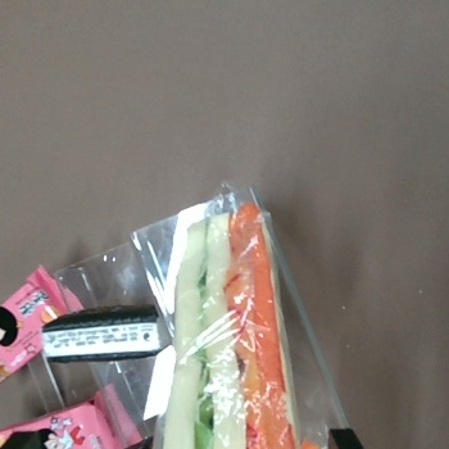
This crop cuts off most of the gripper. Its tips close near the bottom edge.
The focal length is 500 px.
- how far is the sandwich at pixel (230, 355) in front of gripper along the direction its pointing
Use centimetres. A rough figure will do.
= 6
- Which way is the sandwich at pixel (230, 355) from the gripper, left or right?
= right
